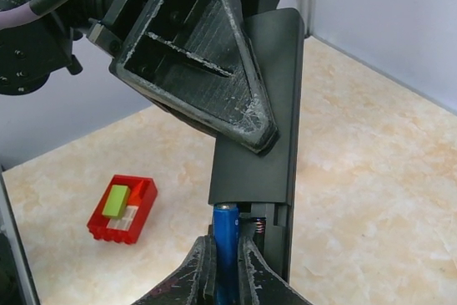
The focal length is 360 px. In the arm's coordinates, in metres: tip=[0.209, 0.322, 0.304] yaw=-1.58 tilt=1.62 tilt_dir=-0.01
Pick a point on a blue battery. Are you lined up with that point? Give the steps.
Blue battery: at (225, 213)
Spot straight below the gripper: (227, 244)
Offset right in the picture ≈ 0.000 m
Offset up in the picture ≈ 0.002 m
Picture right, in the arm's axes = (cos(yaw), sin(yaw)) = (cos(-1.58), sin(-1.58)) = (-0.009, -1.000)
Picture up, in the arm's axes = (-sin(yaw), cos(yaw)) = (1.000, -0.009)
Move = offset right × picture right + offset up × picture up = 0.000 × (-0.009, -1.000) + 0.002 × (1.000, -0.009) = (0.002, 0.000) m
Target = tip + move = (0.209, 0.322) + (0.002, 0.000) = (0.211, 0.322) m
Distance to move = √(0.002² + 0.000²) = 0.002 m
Lined up (within 0.02 m)? 0.002 < 0.02, so yes
